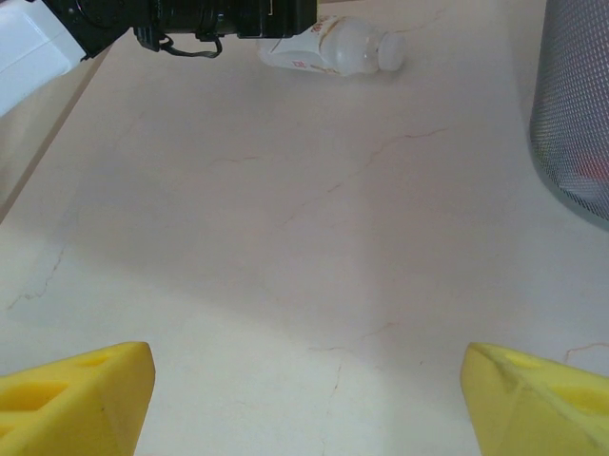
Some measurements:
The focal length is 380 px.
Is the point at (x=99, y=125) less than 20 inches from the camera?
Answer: No
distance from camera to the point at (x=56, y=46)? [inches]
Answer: About 11.4 inches
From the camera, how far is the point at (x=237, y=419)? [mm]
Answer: About 365 millimetres
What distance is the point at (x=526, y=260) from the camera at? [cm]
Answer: About 32.7 centimetres
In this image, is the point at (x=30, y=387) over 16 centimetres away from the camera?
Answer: No
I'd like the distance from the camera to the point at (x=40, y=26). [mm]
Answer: About 279 millimetres
